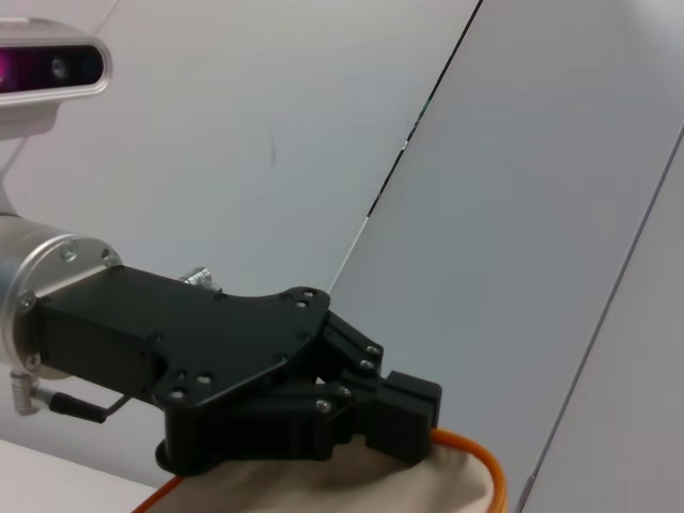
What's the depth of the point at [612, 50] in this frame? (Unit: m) About 0.732 m.
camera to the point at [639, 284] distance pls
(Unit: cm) About 58.4 cm.
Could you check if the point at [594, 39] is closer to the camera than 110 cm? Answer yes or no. Yes.
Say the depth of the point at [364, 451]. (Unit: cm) About 20.2 cm.
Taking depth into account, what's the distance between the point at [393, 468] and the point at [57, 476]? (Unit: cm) About 60.6 cm.
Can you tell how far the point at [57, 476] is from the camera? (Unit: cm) About 68.5 cm.
